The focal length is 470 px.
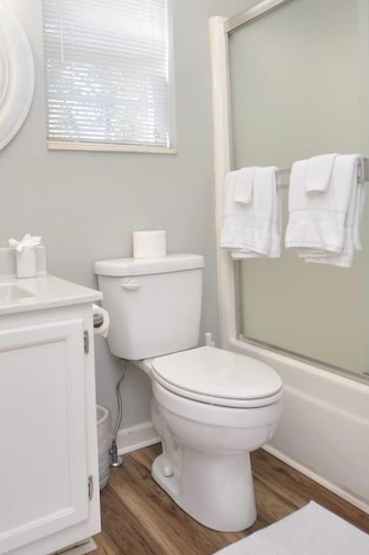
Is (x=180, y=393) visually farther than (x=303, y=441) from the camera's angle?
No

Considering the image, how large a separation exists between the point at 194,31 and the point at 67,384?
165 centimetres

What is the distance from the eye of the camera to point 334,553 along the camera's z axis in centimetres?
150

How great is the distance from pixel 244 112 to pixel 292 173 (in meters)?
0.54

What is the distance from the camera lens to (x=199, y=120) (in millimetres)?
2104

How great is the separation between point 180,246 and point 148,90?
711 mm

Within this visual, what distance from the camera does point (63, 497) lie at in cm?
139

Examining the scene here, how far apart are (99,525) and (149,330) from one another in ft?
2.13

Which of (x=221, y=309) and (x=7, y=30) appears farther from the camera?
(x=221, y=309)

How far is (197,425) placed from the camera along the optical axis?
1.48 meters

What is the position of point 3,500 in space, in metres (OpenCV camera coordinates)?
(-0.48, 0.58, 1.29)

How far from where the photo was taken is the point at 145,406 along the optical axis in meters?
2.11

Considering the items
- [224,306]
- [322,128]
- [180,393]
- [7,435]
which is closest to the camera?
[7,435]

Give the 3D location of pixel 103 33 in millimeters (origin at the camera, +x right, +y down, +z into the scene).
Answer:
(-339, -1029, 1823)

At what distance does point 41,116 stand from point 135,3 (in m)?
0.70

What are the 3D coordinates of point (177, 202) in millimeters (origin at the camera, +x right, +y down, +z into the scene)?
(-35, -350, 2084)

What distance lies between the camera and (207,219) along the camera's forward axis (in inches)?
86.4

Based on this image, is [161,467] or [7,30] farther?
[161,467]

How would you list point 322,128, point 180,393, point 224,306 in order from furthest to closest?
1. point 224,306
2. point 322,128
3. point 180,393

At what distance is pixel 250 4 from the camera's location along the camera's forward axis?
7.17ft

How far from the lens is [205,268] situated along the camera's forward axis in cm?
222

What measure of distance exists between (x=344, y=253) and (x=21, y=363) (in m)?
1.07

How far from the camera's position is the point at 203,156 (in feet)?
7.02
